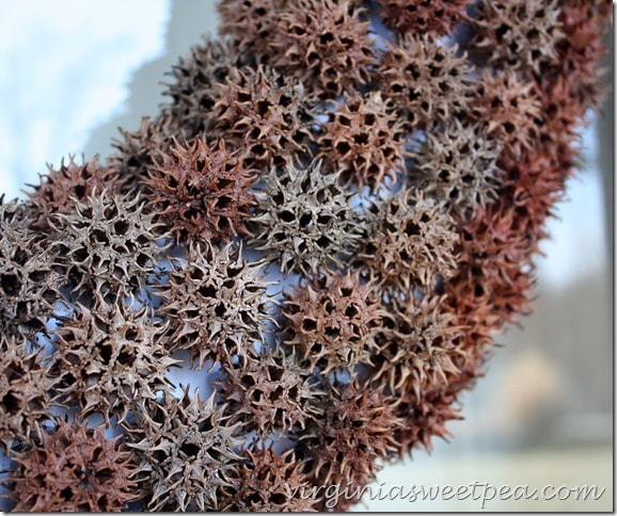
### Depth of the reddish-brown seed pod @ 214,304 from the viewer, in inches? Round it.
13

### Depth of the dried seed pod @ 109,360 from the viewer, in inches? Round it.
12

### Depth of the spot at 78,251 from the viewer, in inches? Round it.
13

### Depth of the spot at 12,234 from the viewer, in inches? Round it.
13

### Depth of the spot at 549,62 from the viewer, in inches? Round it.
16

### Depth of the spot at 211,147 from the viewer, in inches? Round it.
13

